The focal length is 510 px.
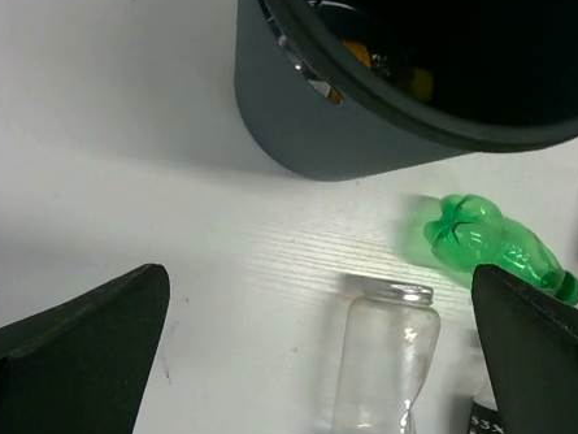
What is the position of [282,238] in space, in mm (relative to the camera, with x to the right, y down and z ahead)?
(-4, 17, 404)

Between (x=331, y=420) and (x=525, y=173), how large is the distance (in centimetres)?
27.7

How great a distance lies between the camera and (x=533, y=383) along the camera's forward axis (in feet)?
0.324

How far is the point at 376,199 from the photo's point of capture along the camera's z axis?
1.380 ft

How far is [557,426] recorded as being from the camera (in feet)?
0.285

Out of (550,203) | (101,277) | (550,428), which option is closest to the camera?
(550,428)

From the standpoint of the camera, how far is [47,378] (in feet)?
0.311

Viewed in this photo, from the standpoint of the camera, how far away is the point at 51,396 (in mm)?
96

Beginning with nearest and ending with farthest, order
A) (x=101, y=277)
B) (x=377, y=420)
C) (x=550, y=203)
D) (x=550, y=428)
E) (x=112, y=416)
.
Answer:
(x=550, y=428) < (x=112, y=416) < (x=101, y=277) < (x=377, y=420) < (x=550, y=203)

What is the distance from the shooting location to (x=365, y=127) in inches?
8.37

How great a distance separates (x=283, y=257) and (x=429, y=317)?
126 mm

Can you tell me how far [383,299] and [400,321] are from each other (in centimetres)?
2.4

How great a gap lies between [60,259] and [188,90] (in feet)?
0.510

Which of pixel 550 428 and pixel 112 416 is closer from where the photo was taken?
pixel 550 428

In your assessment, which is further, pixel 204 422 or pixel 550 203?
pixel 550 203

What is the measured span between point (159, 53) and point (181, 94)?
35 mm

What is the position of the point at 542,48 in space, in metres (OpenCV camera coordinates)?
(0.138, -0.092, 0.264)

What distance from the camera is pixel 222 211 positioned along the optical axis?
0.398m

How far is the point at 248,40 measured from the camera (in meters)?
0.257

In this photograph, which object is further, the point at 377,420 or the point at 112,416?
the point at 377,420

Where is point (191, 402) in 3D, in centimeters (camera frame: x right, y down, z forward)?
(-7.2, 13.7, 38.3)

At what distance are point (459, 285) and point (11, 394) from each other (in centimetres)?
39.4

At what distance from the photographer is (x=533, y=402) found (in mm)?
99
